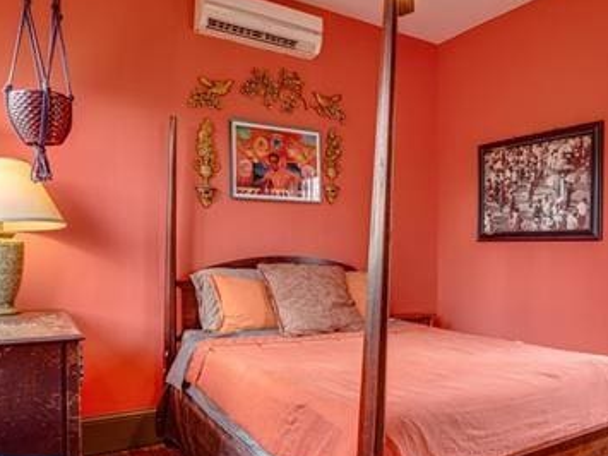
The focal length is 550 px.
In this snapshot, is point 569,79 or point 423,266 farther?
point 423,266

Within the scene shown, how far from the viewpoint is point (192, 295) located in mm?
3414

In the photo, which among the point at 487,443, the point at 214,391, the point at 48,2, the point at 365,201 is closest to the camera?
the point at 487,443

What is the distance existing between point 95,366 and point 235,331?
2.70 feet

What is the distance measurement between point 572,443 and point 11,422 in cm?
205

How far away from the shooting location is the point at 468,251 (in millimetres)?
4114

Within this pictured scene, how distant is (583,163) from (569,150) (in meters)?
0.14

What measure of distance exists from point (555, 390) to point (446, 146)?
274cm

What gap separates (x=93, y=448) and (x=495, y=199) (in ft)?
9.75

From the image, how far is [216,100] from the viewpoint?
3588 mm

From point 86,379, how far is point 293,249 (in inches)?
57.4

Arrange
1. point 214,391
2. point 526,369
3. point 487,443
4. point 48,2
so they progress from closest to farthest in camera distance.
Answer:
point 487,443
point 526,369
point 214,391
point 48,2

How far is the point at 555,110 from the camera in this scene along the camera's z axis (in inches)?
135

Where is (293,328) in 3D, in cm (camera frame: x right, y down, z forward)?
(-5, 56, 308)

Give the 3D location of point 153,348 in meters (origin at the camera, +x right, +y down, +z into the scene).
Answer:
(-0.87, 0.72, 3.38)

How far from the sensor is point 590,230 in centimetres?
317

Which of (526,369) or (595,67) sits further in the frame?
(595,67)

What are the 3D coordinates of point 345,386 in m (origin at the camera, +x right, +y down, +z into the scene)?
(0.15, 0.57, 1.96)

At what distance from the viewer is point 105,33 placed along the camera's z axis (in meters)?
3.31

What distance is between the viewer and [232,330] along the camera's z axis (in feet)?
10.1

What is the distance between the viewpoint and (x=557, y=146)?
3.39m

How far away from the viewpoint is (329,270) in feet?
11.5
